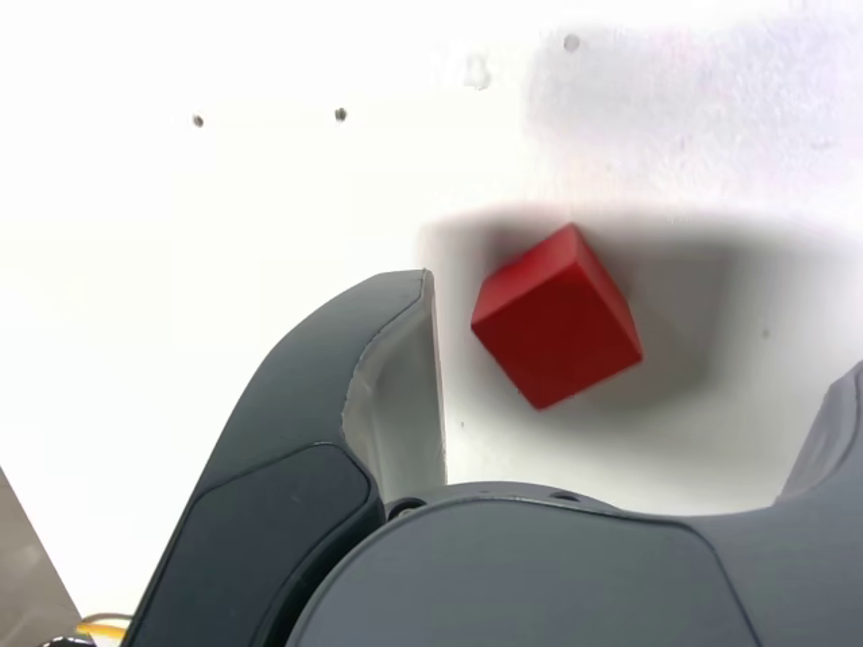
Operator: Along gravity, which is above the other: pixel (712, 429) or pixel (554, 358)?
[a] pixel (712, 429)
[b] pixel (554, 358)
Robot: [b] pixel (554, 358)
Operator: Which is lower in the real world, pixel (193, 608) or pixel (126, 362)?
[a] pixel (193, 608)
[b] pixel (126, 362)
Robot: [b] pixel (126, 362)
